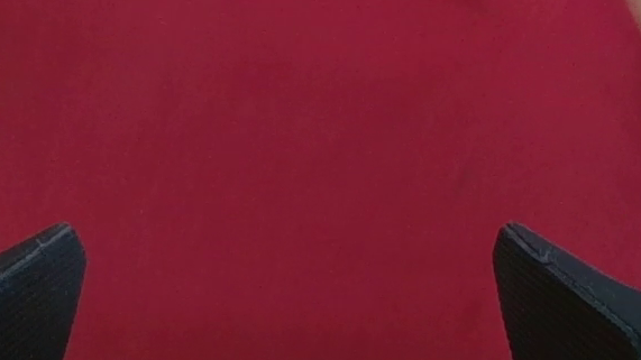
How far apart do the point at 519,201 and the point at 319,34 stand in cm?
17.4

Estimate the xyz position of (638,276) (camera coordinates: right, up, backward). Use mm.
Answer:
(227, -69, -524)

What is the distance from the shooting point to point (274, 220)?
0.41 m

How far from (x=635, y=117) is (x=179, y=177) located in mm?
352

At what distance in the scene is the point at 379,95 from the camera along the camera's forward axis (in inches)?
17.58

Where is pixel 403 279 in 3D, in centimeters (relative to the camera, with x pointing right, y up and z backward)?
(4.9, -5.9, -43.9)

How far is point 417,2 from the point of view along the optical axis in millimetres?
469

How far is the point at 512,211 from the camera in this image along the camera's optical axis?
0.48m

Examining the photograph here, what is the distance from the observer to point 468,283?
459 millimetres

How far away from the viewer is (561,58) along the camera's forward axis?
1.704ft

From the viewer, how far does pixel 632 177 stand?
535 mm

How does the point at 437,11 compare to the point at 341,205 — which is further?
the point at 437,11

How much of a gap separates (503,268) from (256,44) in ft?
0.96

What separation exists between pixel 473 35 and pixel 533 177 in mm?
104

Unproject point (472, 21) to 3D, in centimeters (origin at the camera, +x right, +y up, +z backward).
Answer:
(10.2, 10.7, -48.7)

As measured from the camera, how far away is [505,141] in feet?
1.60

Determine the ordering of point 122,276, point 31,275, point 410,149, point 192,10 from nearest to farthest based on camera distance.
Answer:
point 31,275 → point 122,276 → point 192,10 → point 410,149

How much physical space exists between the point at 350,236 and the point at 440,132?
0.308ft

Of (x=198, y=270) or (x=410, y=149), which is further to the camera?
(x=410, y=149)

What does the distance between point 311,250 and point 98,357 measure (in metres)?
0.13

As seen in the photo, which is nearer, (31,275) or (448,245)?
(31,275)

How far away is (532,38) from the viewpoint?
509 mm

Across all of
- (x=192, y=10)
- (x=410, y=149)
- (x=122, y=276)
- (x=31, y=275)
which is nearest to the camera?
(x=31, y=275)
